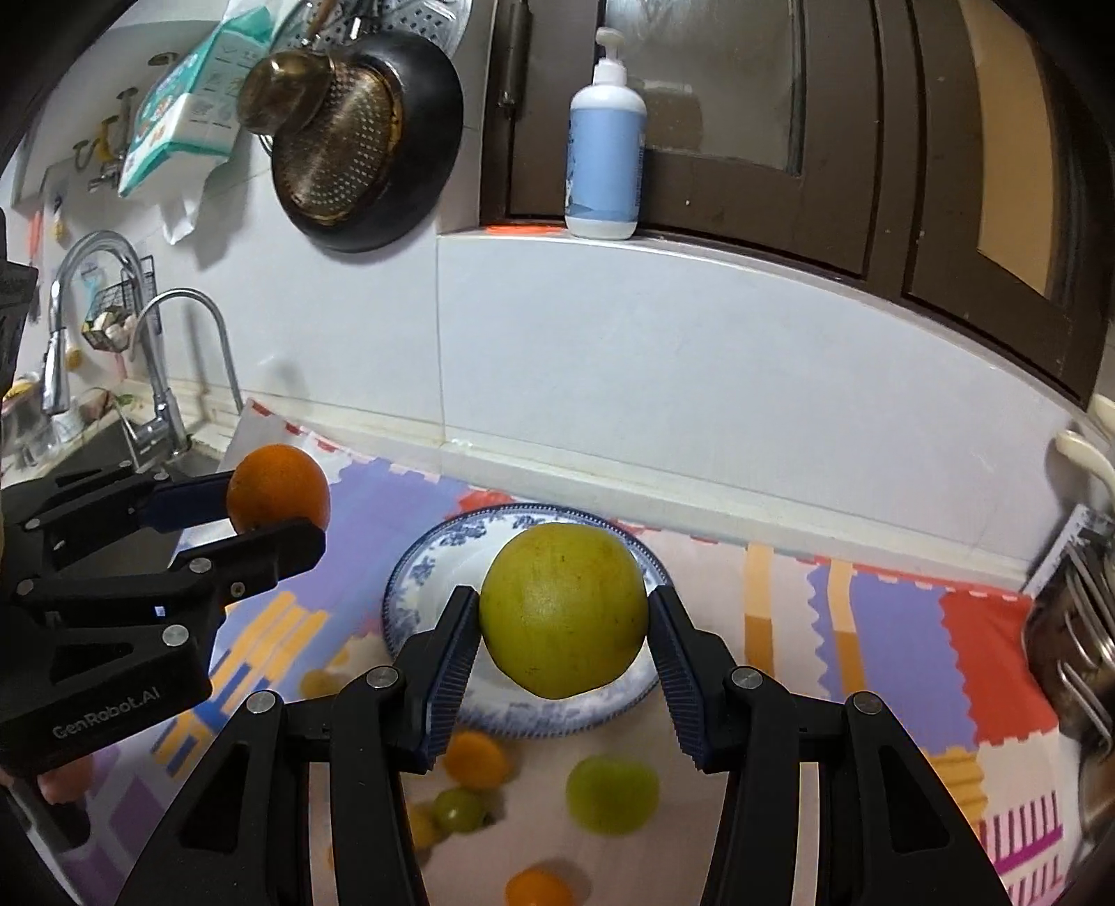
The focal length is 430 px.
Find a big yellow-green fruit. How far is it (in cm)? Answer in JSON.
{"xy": [563, 596], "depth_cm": 10.3}
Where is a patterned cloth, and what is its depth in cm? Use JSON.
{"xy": [830, 627], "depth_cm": 30.0}
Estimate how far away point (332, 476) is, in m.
0.428
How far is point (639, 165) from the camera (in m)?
0.260
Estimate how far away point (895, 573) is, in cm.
32.7
